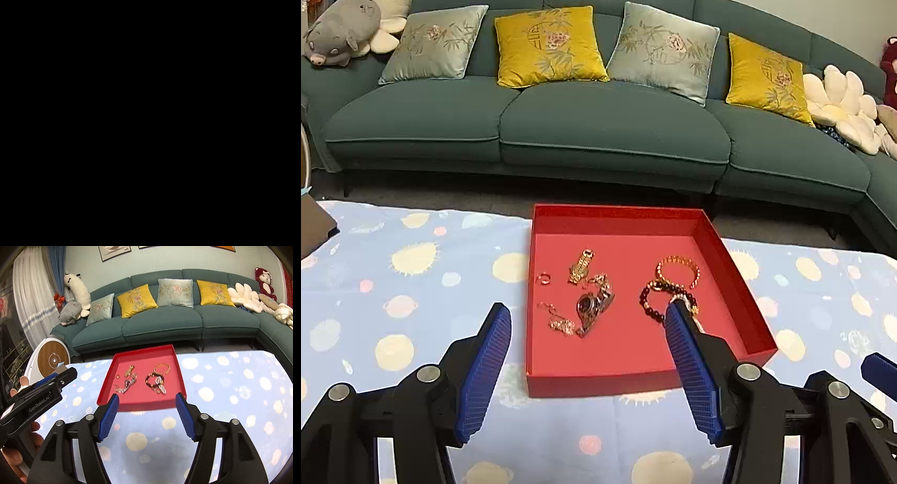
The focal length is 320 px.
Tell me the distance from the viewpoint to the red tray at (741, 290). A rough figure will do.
14 in.
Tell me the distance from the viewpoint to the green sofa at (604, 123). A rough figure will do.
35 in.
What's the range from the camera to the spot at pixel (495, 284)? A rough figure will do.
14 in.
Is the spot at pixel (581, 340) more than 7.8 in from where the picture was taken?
Yes.
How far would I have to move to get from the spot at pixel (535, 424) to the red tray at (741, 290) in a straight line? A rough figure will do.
10 in.
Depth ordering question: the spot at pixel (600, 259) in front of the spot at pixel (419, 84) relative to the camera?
Yes.
